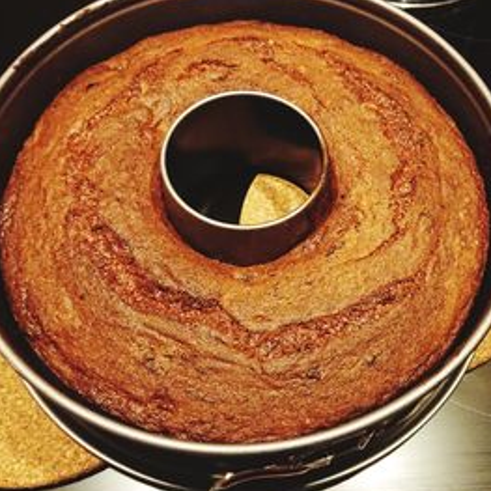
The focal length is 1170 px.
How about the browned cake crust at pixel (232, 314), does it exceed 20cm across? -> yes
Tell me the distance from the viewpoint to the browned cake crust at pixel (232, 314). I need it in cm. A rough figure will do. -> 57
